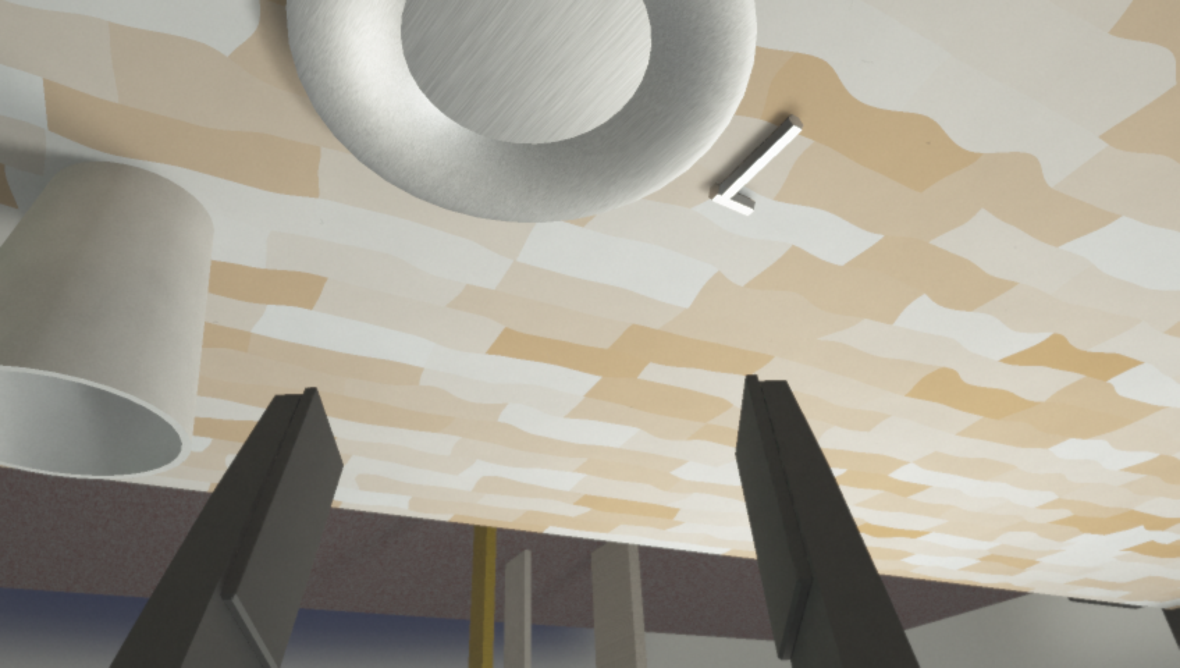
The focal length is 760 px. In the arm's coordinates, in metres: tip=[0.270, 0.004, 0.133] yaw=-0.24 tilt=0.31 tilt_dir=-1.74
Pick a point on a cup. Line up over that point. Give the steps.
Cup: pixel (103, 324)
Where the gripper would land: above the image
Gap right in the image: about -0.144 m
Gap up in the image: about -0.090 m
Image right, in the arm's axes = (cos(yaw), sin(yaw)) = (cos(-0.24), sin(-0.24)) = (0.971, -0.238)
Image up, in the arm's axes = (-sin(yaw), cos(yaw)) = (0.238, 0.971)
Move = gap right * image right + gap up * image up = -0.144 * (0.971, -0.238) + (-0.090) * (0.238, 0.971) = (-0.161, -0.053) m
Goal = tip + move = (0.270, 0.004) + (-0.161, -0.053) = (0.109, -0.049) m
Length of the move = sqrt((-0.161)^2 + (-0.053)^2) = 0.169 m
Lined up already (within 0.02 m)? 0.169 >= 0.02, so no
